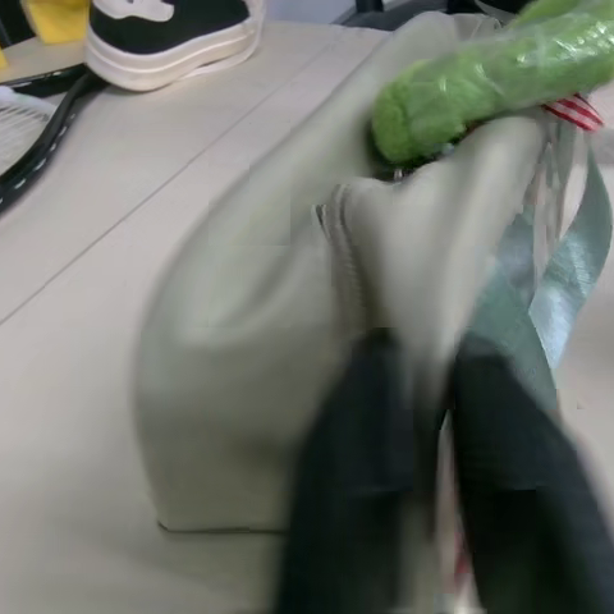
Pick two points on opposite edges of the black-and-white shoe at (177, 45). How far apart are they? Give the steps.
Real size ≈ 18.7 cm
Endpoints: (86, 45), (256, 45)
Size in pixels = 256 − 86 = 170 px
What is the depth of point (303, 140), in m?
0.141
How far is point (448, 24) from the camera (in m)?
0.190
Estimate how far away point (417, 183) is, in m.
0.115
